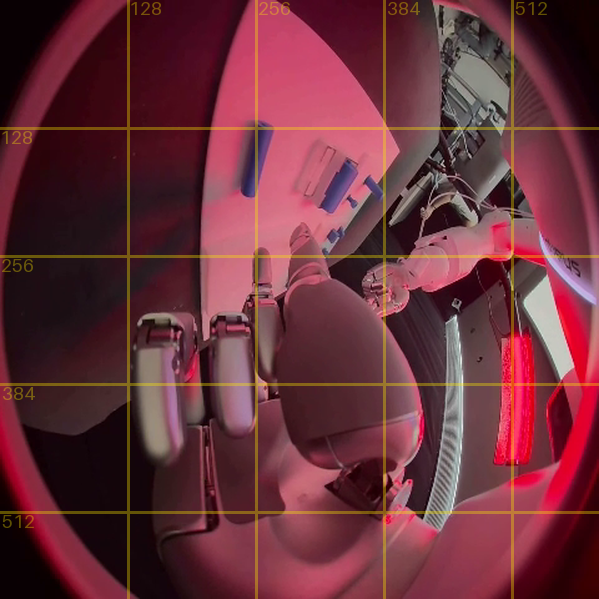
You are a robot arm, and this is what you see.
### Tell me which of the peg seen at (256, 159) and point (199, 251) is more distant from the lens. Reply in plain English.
Point (199, 251).

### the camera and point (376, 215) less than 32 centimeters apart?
no

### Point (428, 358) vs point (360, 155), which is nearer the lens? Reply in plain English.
Going with point (360, 155).

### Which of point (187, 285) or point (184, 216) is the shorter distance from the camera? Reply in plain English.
It's point (184, 216).

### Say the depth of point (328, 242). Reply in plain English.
Around 38.9 centimeters.

